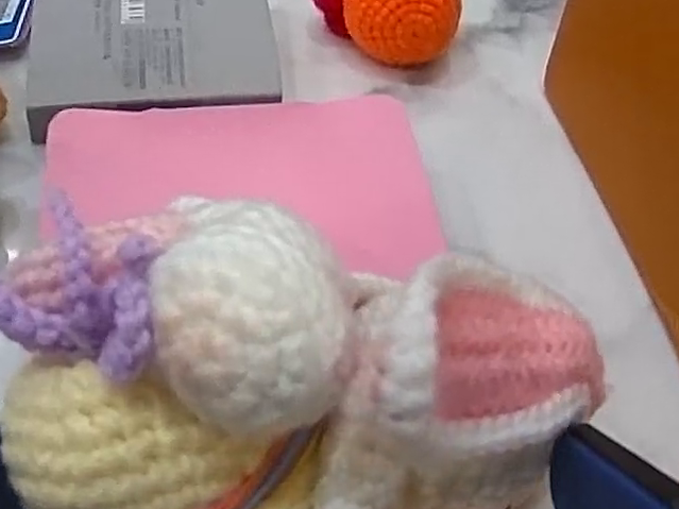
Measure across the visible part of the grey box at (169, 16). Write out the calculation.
True span ≈ 8.0 cm
Edge pixels: (32, 41), (265, 0)
Apparent span = √((265 − 32)² + (41 − 0)²) = 237 px
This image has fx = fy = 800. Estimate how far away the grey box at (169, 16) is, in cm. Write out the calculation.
Distance from the camera = focal length × true span ÷ apparent span = 800 × 8.0 ÷ 237 = 27.0 cm
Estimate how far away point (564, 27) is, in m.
0.266
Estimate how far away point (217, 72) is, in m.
0.247
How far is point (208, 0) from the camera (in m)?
0.261
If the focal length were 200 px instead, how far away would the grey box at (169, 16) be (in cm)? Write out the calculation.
Distance from the camera = focal length × true span ÷ apparent span = 200 × 8.0 ÷ 237 = 6.8 cm
